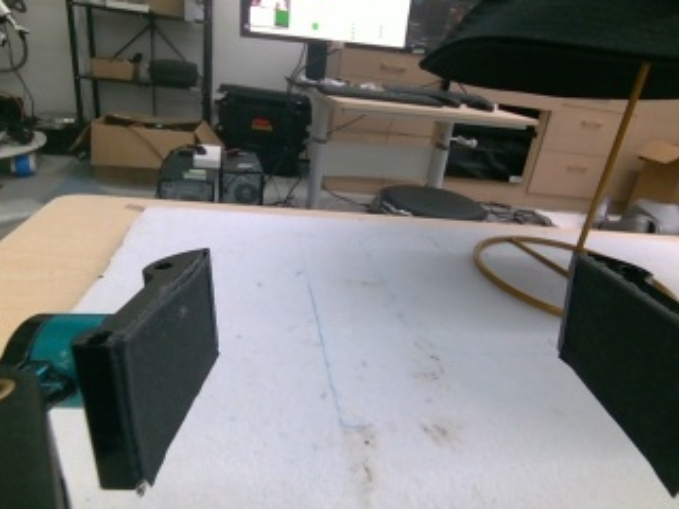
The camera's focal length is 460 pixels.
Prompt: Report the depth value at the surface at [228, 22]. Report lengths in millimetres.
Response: 2824

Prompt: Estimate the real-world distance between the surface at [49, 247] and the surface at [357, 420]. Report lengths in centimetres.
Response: 28.4

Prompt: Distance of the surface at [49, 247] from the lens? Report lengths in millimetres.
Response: 351

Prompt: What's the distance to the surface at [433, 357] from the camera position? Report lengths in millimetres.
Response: 256

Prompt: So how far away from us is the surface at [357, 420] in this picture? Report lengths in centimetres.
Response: 20.4

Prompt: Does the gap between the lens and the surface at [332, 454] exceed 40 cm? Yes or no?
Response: No.

